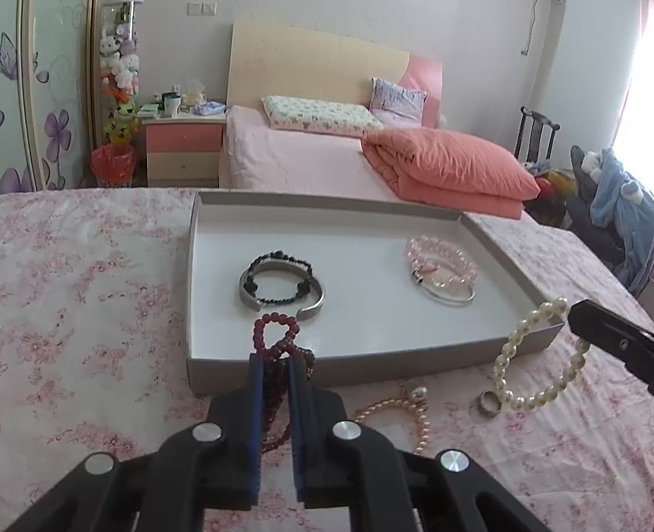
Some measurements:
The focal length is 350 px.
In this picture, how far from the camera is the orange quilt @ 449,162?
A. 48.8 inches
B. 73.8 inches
A. 48.8 inches

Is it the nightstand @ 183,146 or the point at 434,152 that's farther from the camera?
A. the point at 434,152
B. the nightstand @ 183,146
B. the nightstand @ 183,146

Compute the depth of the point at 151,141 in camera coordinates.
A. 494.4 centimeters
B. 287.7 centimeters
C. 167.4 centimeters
C. 167.4 centimeters

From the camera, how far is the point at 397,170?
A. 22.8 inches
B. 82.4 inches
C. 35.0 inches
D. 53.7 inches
D. 53.7 inches

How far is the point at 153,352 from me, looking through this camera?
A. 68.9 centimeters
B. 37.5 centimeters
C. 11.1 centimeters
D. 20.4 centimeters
D. 20.4 centimeters

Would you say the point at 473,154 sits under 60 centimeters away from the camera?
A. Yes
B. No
B. No

